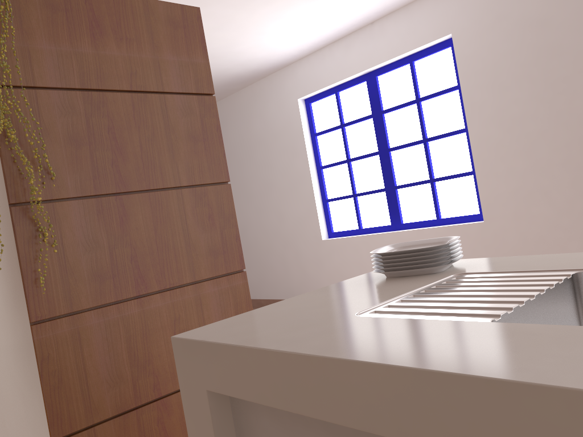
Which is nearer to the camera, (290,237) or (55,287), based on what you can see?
(55,287)

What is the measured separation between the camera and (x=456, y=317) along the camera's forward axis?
2.71 ft

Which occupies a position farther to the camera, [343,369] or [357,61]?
[357,61]

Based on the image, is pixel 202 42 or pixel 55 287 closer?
pixel 55 287

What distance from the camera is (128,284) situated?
1907mm

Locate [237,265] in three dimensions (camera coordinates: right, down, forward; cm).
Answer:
(-24, 21, 225)

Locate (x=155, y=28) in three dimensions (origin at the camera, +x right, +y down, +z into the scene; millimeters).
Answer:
(-567, -795, 2107)

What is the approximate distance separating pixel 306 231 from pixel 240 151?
1.33 m

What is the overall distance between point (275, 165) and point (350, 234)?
1.16 metres

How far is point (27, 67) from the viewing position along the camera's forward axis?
1.75 meters

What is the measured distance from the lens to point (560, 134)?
10.9ft

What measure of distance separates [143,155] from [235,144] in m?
3.93

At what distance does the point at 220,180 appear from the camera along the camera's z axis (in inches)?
88.2

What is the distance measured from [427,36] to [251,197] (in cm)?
268

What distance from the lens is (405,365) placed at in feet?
2.05

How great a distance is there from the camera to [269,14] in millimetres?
3730

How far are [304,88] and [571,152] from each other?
2.52m

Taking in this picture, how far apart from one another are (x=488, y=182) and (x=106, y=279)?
9.43ft

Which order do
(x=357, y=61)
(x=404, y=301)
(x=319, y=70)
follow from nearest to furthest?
1. (x=404, y=301)
2. (x=357, y=61)
3. (x=319, y=70)

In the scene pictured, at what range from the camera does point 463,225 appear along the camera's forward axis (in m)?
3.91

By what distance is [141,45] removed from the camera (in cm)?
205

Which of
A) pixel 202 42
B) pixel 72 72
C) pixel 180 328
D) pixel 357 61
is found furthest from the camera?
pixel 357 61

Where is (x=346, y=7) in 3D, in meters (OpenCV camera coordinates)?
(0.42, -1.61, 3.84)
